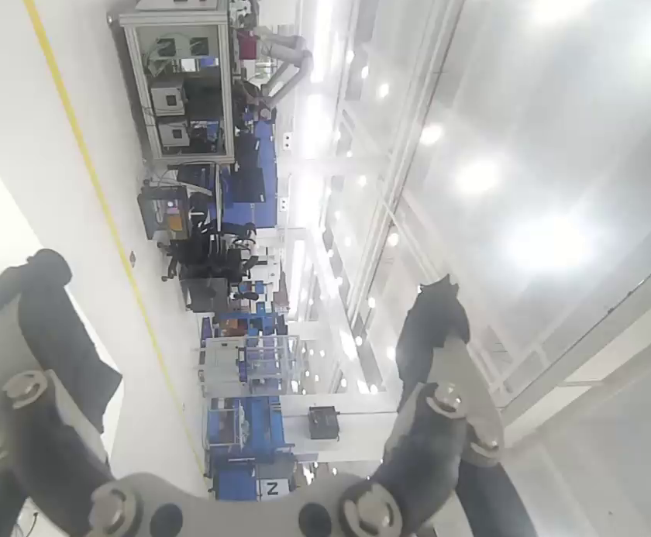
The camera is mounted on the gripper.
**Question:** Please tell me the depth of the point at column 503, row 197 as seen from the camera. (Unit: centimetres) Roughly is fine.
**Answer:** 411 centimetres

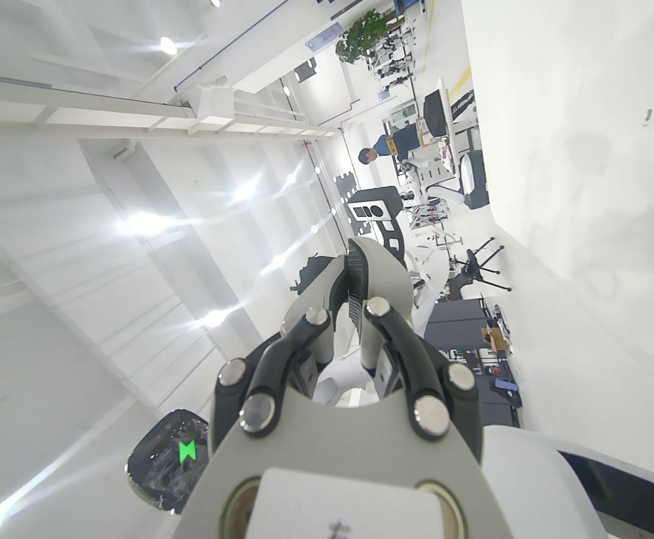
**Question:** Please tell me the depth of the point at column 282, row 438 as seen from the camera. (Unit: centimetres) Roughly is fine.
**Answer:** 6 centimetres

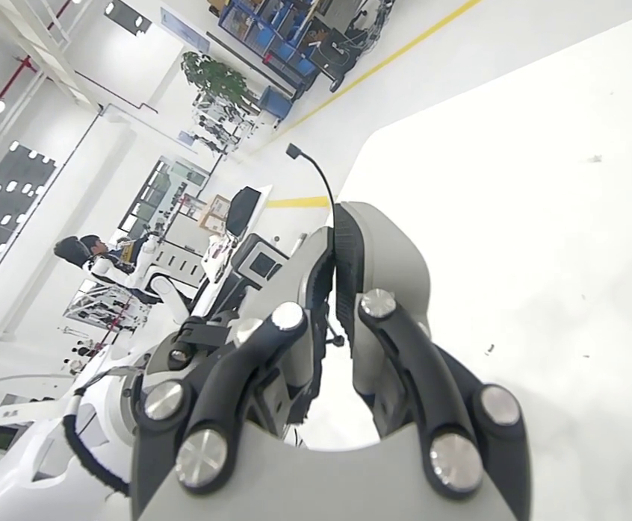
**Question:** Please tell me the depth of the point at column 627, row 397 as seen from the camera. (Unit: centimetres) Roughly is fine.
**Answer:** 22 centimetres

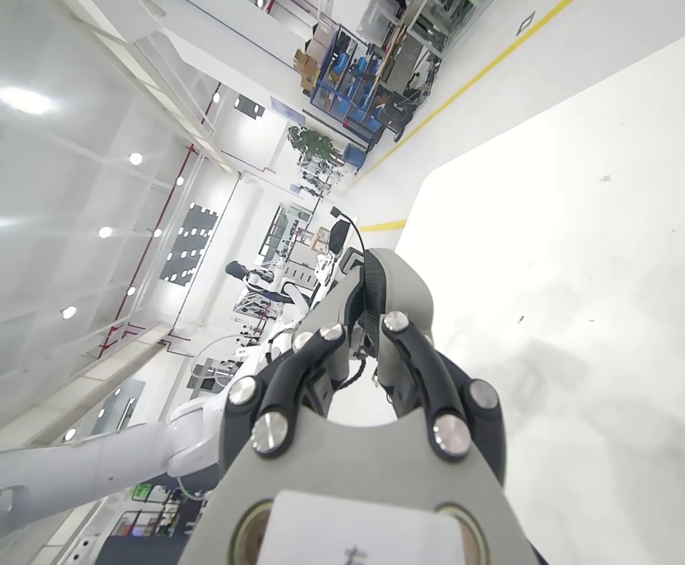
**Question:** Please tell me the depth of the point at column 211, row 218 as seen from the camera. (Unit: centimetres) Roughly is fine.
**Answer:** 611 centimetres

